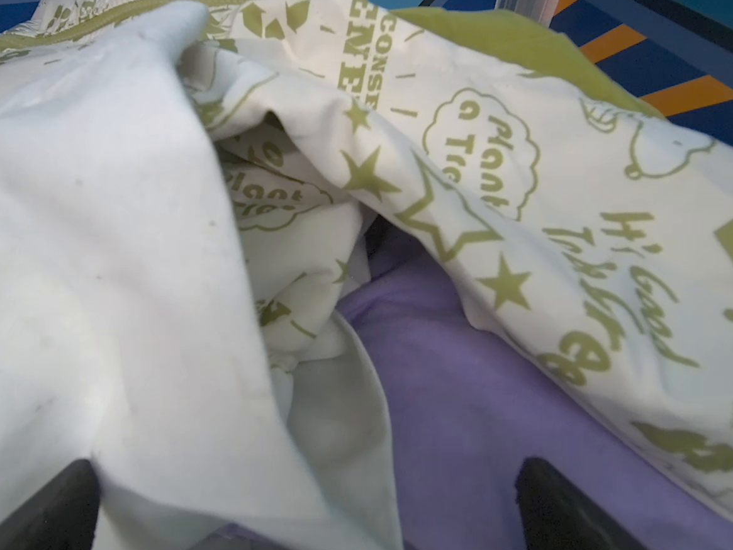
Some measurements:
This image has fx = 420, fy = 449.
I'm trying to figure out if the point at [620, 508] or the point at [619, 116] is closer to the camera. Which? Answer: the point at [620, 508]
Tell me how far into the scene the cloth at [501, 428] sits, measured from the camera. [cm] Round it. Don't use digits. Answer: twelve centimetres
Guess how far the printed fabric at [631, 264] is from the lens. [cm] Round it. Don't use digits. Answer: twelve centimetres
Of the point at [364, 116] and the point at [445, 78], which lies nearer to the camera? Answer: the point at [364, 116]
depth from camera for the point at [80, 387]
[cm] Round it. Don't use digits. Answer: eight centimetres
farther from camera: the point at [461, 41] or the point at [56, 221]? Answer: the point at [461, 41]
